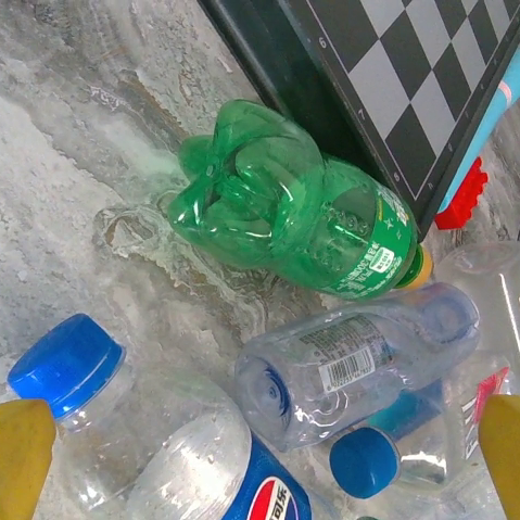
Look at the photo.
If I want to set a napkin beside the yellow-capped green bottle at (276, 205) on the side facing the blue-capped pepsi bottle at (157, 445), which side of the yellow-capped green bottle at (276, 205) is that in the image, right or left?
Answer:
left
If the photo is rotated 180 degrees, on which side of the blue-capped pepsi bottle at (157, 445) does the yellow-capped green bottle at (276, 205) appear, left or right?
Answer:
left
